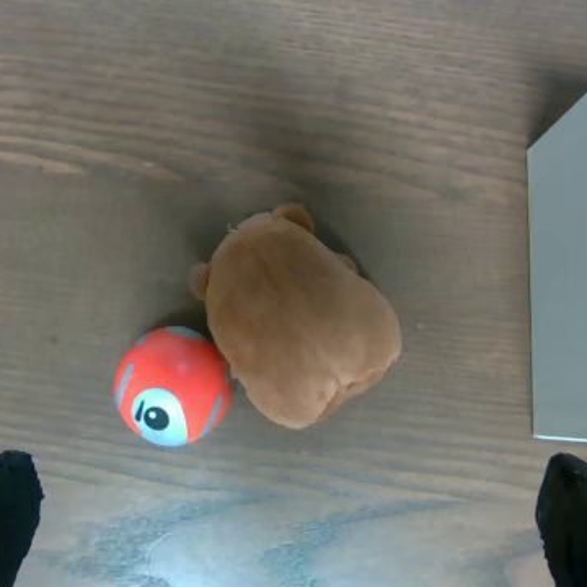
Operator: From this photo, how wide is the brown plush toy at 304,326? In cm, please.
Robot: about 7.1 cm
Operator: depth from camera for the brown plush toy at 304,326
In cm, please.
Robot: about 22.8 cm
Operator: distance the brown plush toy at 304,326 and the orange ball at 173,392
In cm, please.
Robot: about 6.9 cm
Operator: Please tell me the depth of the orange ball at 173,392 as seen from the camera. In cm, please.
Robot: about 24.5 cm
